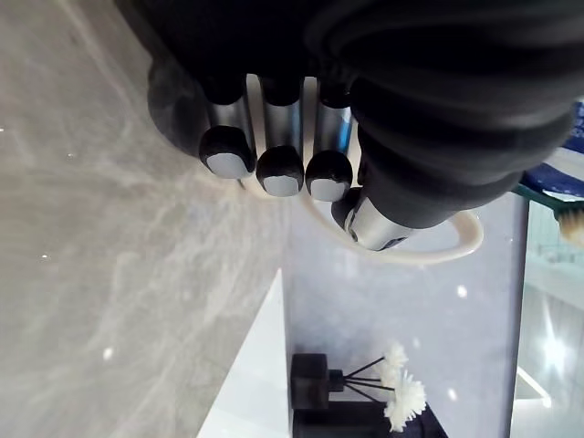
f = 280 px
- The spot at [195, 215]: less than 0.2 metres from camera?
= Yes
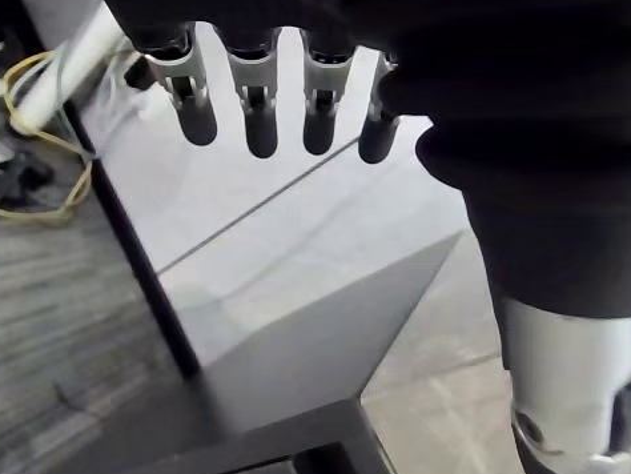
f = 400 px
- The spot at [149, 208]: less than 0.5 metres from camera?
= No
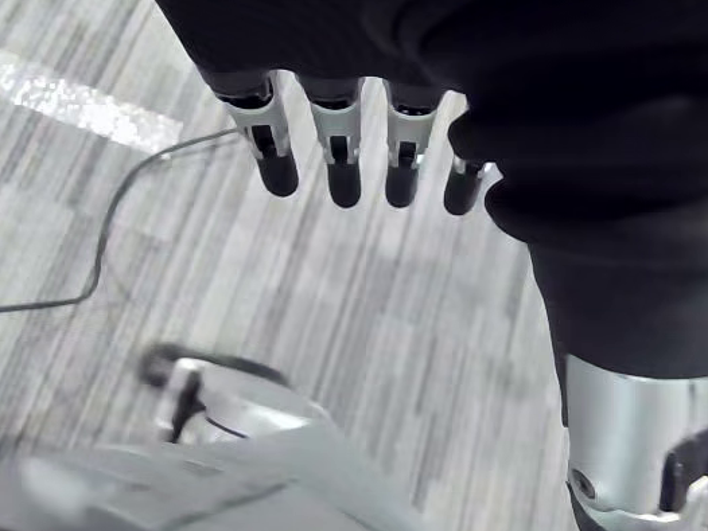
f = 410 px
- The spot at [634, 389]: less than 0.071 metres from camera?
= No
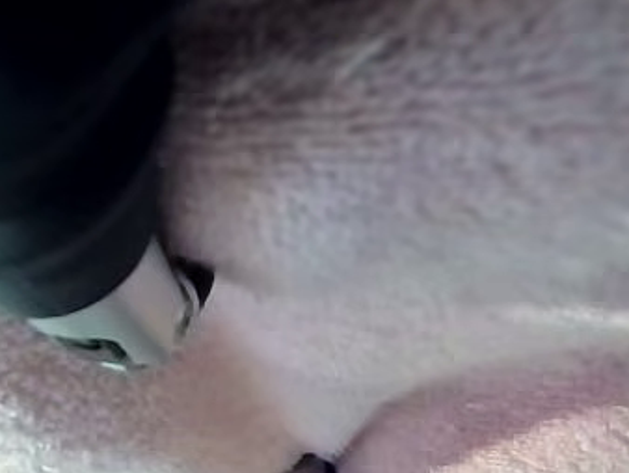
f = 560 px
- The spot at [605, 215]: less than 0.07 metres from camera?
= No
